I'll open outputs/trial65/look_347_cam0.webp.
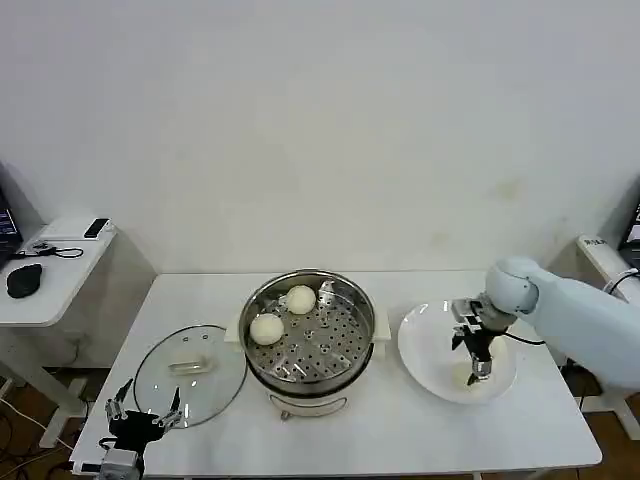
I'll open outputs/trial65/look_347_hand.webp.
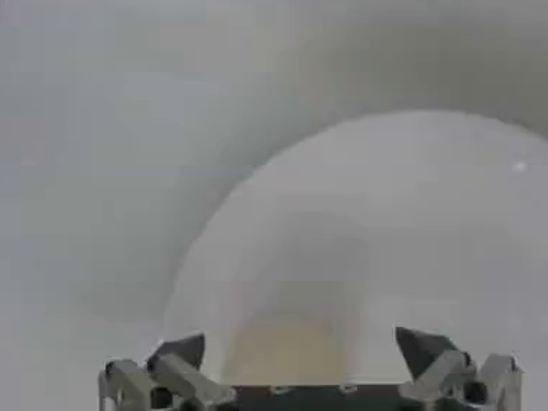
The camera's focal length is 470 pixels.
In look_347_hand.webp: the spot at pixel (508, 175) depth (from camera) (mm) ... 280
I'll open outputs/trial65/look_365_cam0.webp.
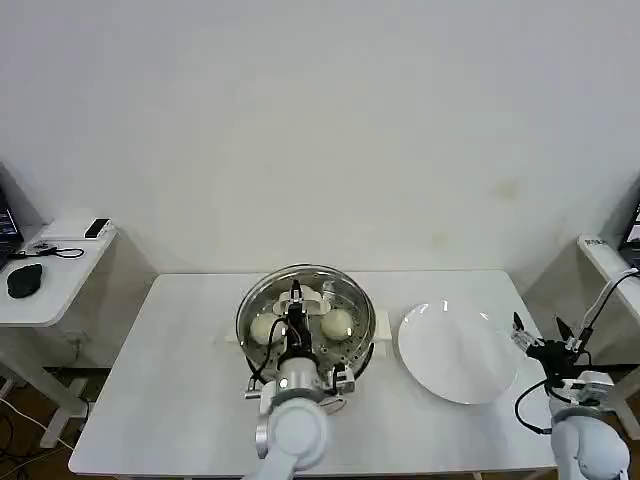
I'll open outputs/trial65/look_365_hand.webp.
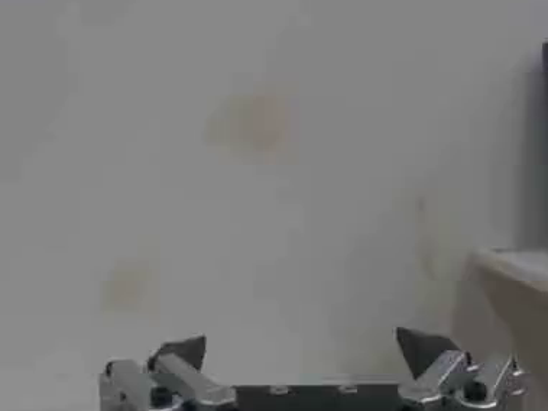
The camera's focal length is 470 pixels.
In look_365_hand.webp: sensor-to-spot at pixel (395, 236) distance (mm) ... 604
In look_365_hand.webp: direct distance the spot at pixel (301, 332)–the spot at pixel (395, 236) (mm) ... 171
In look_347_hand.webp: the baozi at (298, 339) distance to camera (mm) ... 288
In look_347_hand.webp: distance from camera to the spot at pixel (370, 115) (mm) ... 299
